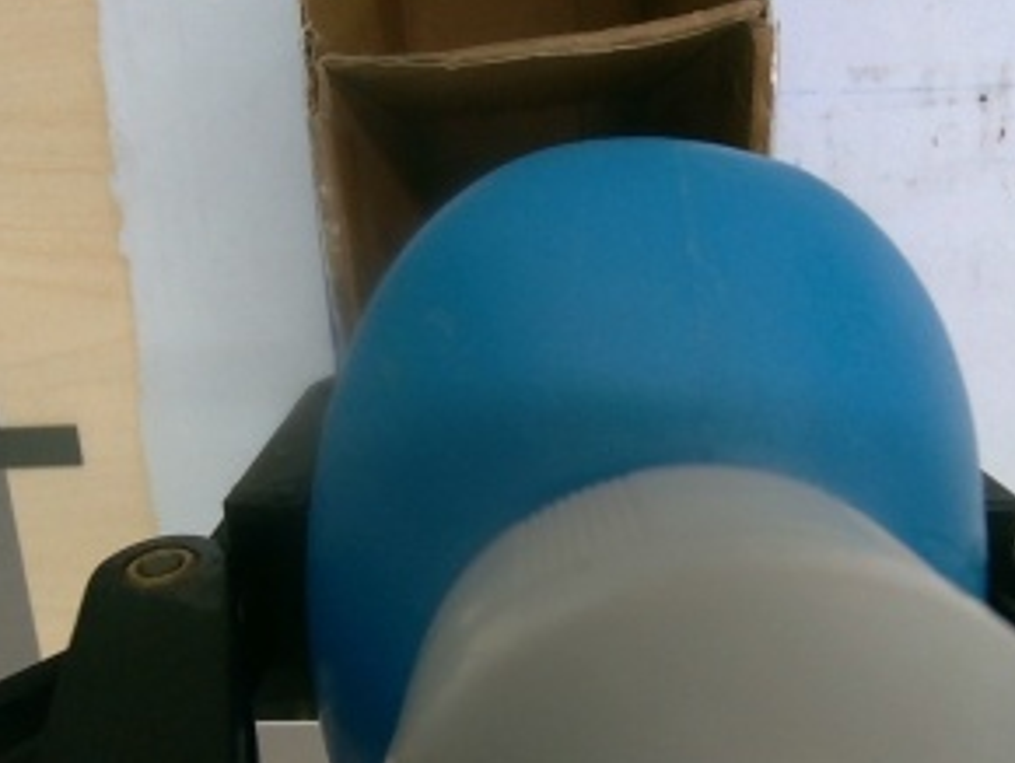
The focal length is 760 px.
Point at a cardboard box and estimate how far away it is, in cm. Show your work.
Position in the image: (491, 54)
Opposite edges: (312, 144), (773, 106)
Span in pixels = √((773 − 312)² + (144 − 106)²) = 463 px
Real span ≈ 10.1 cm
Depth = focal length × real span / span in pixels = 760 × 10.1 / 463 = 16.6 cm
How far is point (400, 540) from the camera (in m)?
0.080
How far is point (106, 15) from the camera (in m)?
0.324
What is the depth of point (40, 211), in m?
0.349
